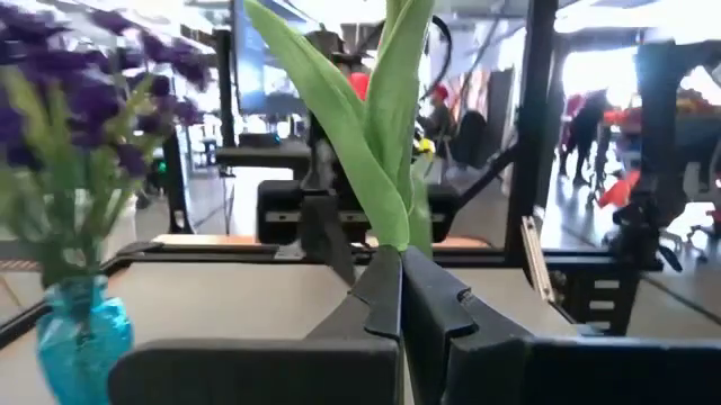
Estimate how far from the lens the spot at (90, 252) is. 32 centimeters
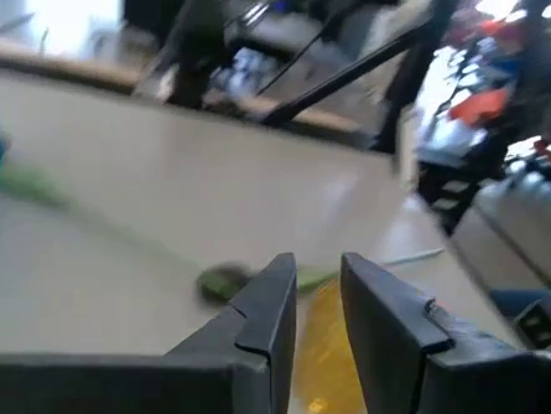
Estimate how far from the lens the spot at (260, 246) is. 43 centimeters
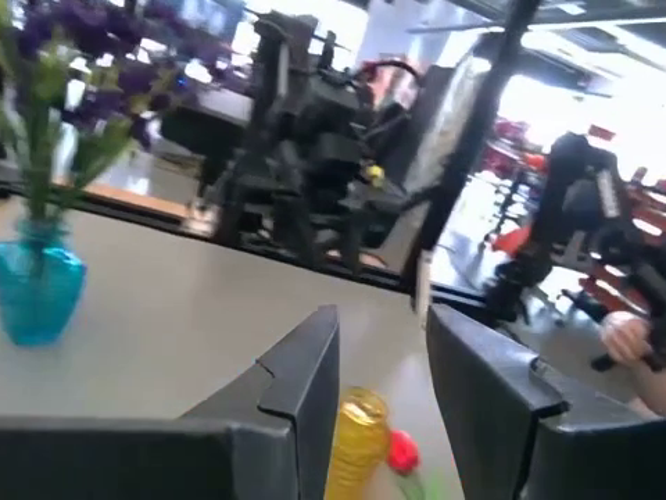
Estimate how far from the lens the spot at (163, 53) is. 39 centimeters
